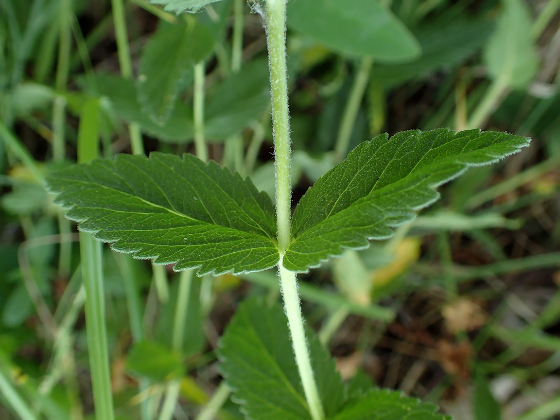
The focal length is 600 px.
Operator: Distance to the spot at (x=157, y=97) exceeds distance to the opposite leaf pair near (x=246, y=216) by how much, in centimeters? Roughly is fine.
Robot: 3 centimetres
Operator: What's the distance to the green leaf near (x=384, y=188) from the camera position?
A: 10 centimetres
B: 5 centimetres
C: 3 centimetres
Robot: A
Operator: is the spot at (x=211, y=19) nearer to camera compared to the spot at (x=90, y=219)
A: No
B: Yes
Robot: A
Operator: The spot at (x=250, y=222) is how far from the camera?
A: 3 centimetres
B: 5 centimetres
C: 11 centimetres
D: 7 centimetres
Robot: C
